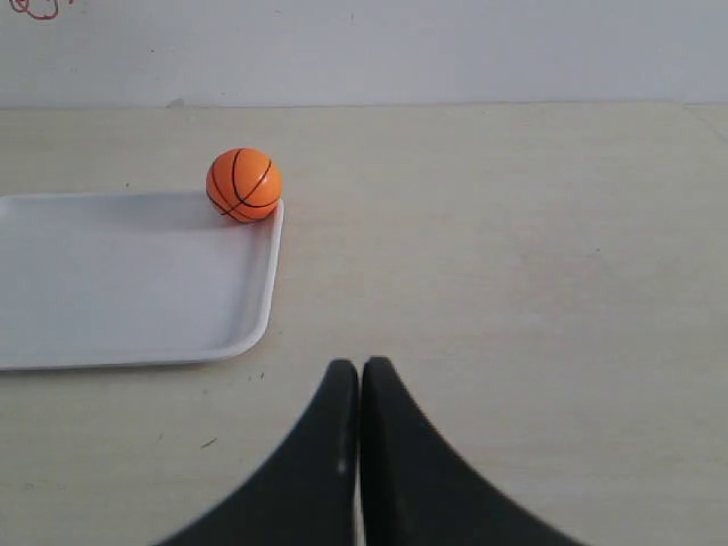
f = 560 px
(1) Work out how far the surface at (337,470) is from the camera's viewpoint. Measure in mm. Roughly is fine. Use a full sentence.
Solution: In camera coordinates, the surface at (337,470) has a depth of 76 millimetres.
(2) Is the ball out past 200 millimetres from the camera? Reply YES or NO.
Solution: YES.
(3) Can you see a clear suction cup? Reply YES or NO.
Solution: NO.
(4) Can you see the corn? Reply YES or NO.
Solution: NO.
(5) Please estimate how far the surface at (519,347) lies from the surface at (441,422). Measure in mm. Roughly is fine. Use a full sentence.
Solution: Taking depth into account, the surface at (519,347) and the surface at (441,422) are 76 millimetres apart.
